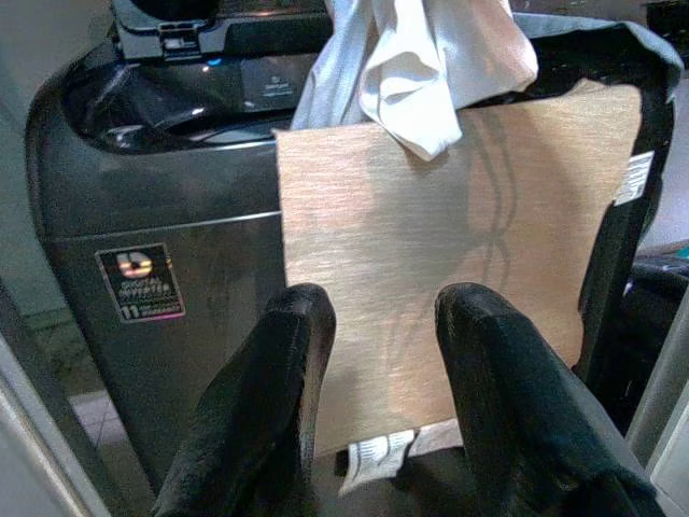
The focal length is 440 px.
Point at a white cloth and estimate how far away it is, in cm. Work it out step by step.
Position in the image: (401, 64)
Edge pixels: (307, 79), (532, 79)
Size in pixels = 532 - 307 = 225 px
Physical size ≈ 15.5 cm
Distance = focal length × physical size / size in pixels = 440 × 15.5 / 225 = 30.3 cm
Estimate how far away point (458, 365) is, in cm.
8.7
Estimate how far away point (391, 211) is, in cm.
32.2
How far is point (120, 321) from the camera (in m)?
0.323
